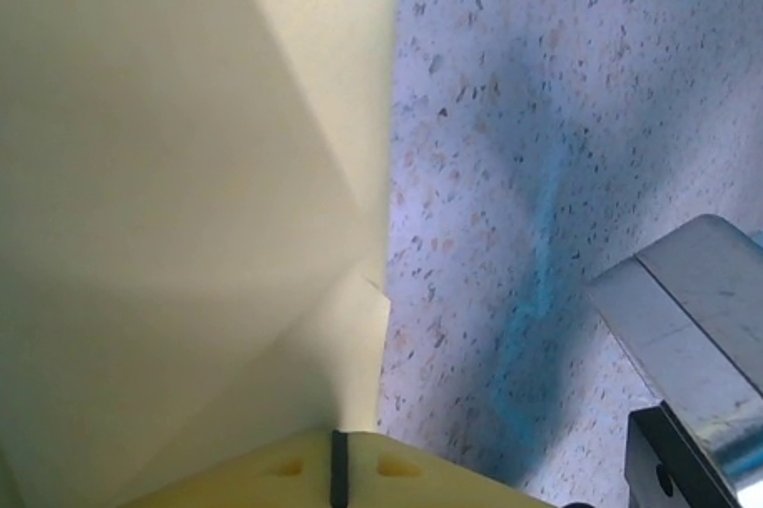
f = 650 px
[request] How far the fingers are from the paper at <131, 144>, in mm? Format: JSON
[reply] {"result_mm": 57}
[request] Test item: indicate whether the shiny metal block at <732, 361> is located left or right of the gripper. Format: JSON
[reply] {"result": "right"}
